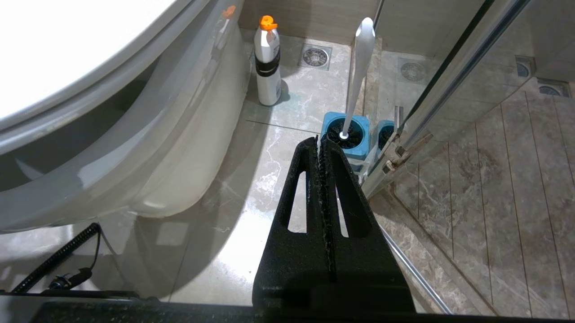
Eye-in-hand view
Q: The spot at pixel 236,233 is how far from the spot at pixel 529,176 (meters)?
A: Around 0.747 m, point to point.
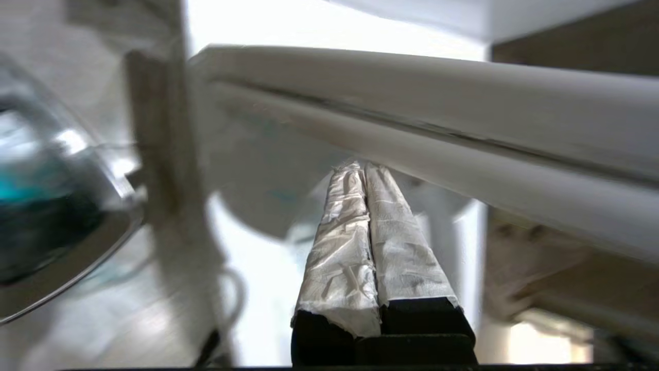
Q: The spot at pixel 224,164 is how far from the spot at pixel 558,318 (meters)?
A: Around 1.274 m, point to point.
